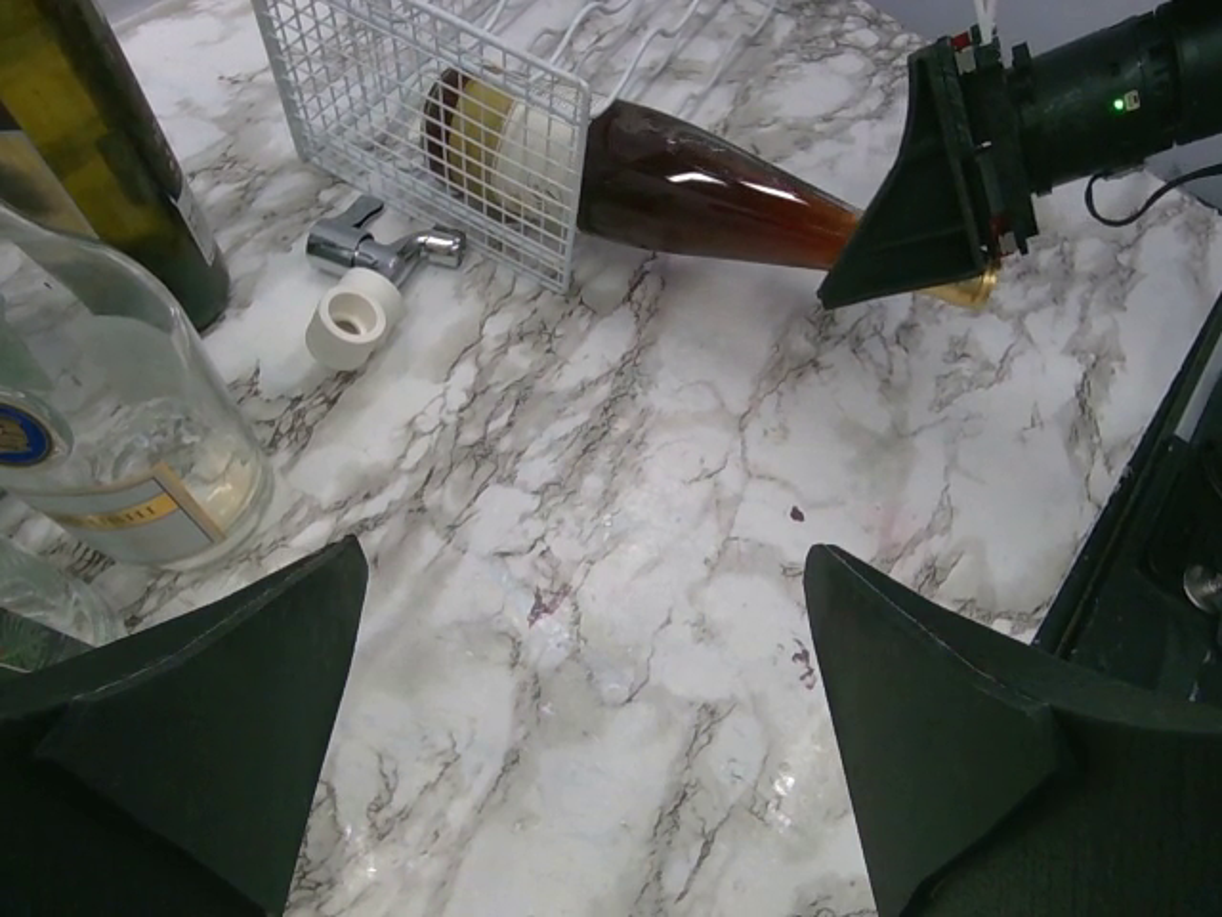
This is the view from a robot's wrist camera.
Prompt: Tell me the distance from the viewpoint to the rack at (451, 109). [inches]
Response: 15.5 inches

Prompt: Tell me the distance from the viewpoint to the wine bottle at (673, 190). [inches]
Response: 15.7 inches

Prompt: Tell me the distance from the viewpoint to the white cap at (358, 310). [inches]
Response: 15.3 inches

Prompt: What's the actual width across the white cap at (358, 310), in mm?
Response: 36 millimetres

